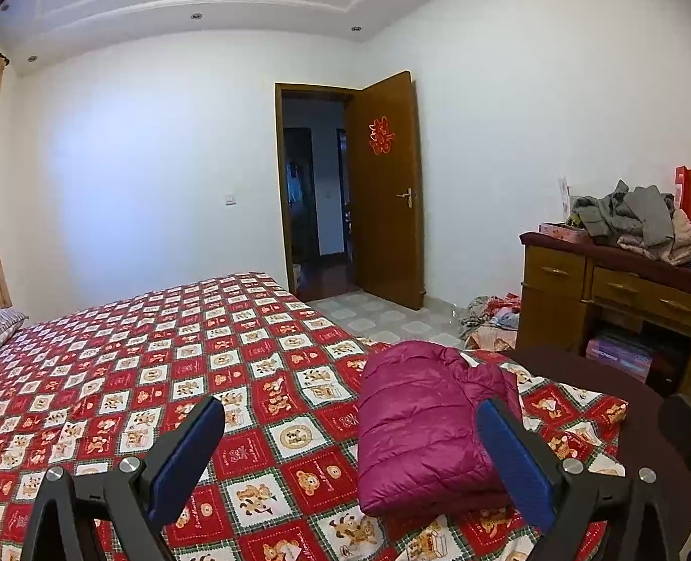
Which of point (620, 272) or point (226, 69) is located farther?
point (226, 69)

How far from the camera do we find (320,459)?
39.1cm

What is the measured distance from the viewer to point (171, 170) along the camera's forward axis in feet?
6.061

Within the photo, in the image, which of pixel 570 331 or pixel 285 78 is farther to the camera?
pixel 285 78

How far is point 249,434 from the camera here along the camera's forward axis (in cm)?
44.3

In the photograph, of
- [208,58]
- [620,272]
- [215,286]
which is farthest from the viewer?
[208,58]

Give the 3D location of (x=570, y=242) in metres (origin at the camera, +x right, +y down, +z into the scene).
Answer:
(0.853, -0.167, 0.979)

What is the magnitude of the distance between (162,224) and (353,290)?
1.935 meters

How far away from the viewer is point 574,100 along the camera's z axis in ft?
3.619

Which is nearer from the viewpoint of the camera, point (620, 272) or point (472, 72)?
point (620, 272)

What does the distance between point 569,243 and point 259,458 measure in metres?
1.210

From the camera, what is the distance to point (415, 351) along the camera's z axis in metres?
0.515

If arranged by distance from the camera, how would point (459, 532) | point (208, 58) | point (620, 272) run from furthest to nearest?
point (208, 58), point (620, 272), point (459, 532)

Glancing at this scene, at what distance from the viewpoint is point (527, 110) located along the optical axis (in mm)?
1370

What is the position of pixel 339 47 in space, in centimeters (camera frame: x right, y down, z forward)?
(-6.7, -213.2, 229.9)

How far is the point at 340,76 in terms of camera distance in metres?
2.381

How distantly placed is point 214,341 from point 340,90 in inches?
94.81

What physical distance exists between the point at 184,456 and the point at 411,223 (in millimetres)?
2379

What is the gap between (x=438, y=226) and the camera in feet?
7.239

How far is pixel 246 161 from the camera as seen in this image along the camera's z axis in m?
2.153

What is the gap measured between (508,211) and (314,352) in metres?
1.561

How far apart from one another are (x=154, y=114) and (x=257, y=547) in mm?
2382

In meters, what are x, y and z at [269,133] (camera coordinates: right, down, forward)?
(-0.579, -1.136, 2.201)
